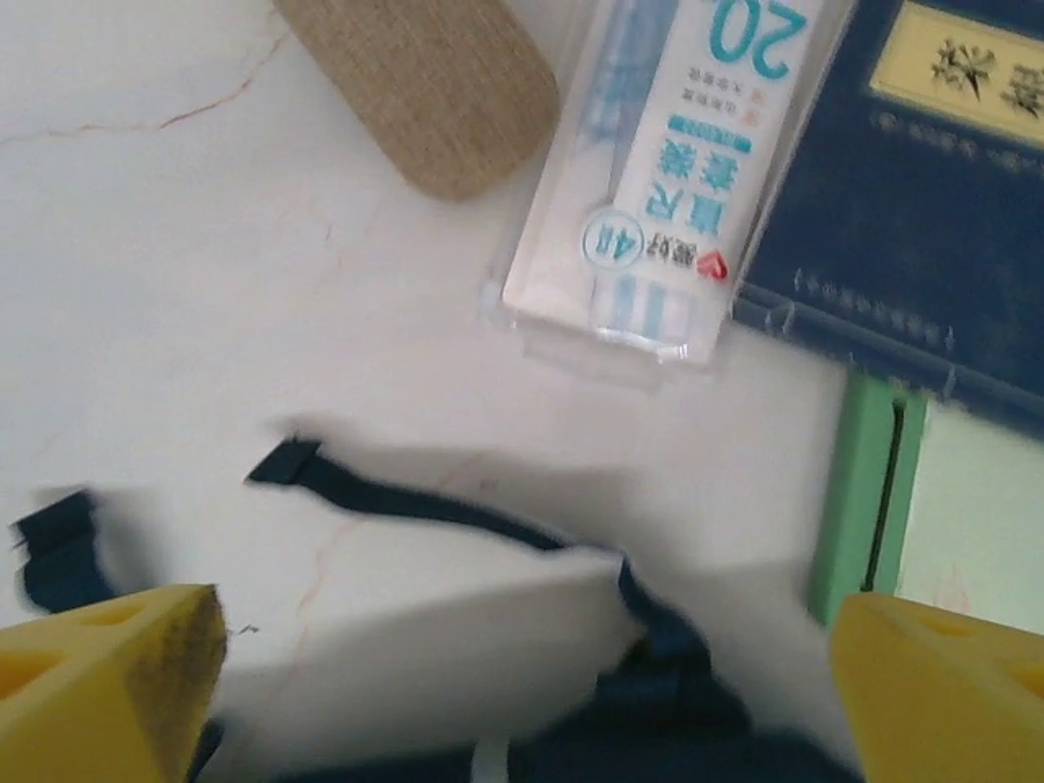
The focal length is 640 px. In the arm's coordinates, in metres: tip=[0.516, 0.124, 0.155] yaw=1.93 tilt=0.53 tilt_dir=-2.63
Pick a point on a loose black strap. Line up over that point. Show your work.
Loose black strap: pixel (441, 506)
Where the gripper would land: (559, 508)
Error right in the image ≈ -0.041 m
Error up in the image ≈ 0.001 m
Image right, in the arm's axes = (cos(yaw), sin(yaw)) = (cos(1.93), sin(1.93)) = (-0.352, 0.936)
Image up, in the arm's axes = (-sin(yaw), cos(yaw)) = (-0.936, -0.352)
Move = error right × image right + error up × image up = -0.041 × (-0.352, 0.936) + 0.001 × (-0.936, -0.352) = (0.013, -0.039) m
Target = tip + move = (0.516, 0.124) + (0.013, -0.039) = (0.529, 0.085) m
Length of the move = √(0.013² + (-0.039)²) = 0.041 m
Already lined up (within 0.02 m)? 0.041 ≥ 0.02, so no
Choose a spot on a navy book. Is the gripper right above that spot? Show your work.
Navy book: pixel (914, 194)
Where the gripper would land: (559, 508)
Error right in the image ≈ 0.113 m
Error up in the image ≈ 0.103 m
Image right, in the arm's axes = (cos(yaw), sin(yaw)) = (cos(1.93), sin(1.93)) = (-0.352, 0.936)
Image up, in the arm's axes = (-sin(yaw), cos(yaw)) = (-0.936, -0.352)
Move = error right × image right + error up × image up = 0.113 × (-0.352, 0.936) + 0.103 × (-0.936, -0.352) = (-0.136, 0.070) m
Target = tip + move = (0.516, 0.124) + (-0.136, 0.070) = (0.380, 0.194) m
Length of the move = √((-0.136)² + 0.070²) = 0.153 m
Lined up (within 0.02 m)? 0.153 ≥ 0.02, so no
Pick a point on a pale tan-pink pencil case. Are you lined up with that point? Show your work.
Pale tan-pink pencil case: pixel (433, 90)
Where the gripper would land: (559, 508)
Error right in the image ≈ -0.043 m
Error up in the image ≈ 0.144 m
Image right, in the arm's axes = (cos(yaw), sin(yaw)) = (cos(1.93), sin(1.93)) = (-0.352, 0.936)
Image up, in the arm's axes = (-sin(yaw), cos(yaw)) = (-0.936, -0.352)
Move = error right × image right + error up × image up = -0.043 × (-0.352, 0.936) + 0.144 × (-0.936, -0.352) = (-0.120, -0.091) m
Target = tip + move = (0.516, 0.124) + (-0.120, -0.091) = (0.396, 0.033) m
Length of the move = √((-0.120)² + (-0.091)²) = 0.151 m
Lined up (within 0.02 m)? 0.151 ≥ 0.02, so no
